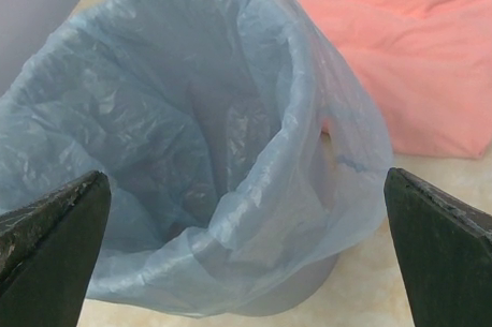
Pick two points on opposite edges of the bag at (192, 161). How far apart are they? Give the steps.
True size ≈ 34.8 cm
Endpoints: (58, 27), (318, 287)
Size in pixels = √((318 - 58)² + (287 - 27)²) = 368 px
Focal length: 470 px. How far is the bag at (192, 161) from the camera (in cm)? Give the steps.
Distance from the camera = focal length × true size / size in pixels = 470 × 34.8 / 368 = 44.4 cm
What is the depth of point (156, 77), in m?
0.431
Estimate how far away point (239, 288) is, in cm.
27.5
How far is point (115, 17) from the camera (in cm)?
38.7
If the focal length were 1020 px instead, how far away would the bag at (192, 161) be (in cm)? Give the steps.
Distance from the camera = focal length × true size / size in pixels = 1020 × 34.8 / 368 = 96.5 cm
